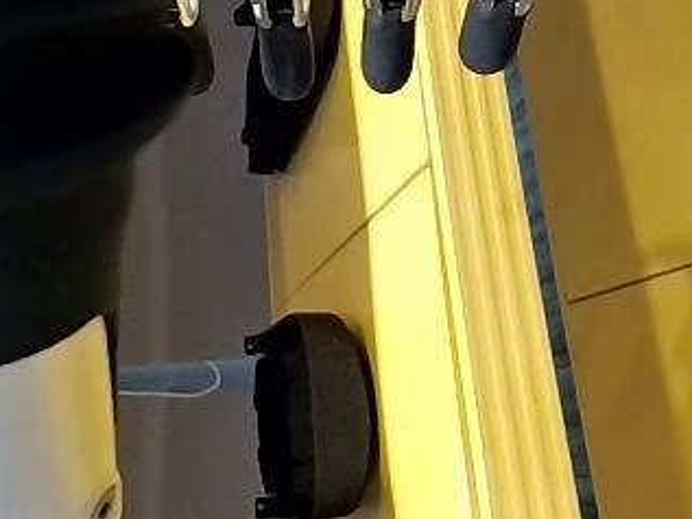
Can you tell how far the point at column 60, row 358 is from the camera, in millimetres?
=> It's 66 millimetres away.
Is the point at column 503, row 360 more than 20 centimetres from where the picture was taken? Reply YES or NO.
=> YES.
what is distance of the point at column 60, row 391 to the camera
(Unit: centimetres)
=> Roughly 6.8 centimetres from the viewpoint.
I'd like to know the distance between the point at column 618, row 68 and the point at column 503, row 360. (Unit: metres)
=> About 0.536 metres apart.
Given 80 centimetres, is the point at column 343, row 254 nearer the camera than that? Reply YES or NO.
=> YES.
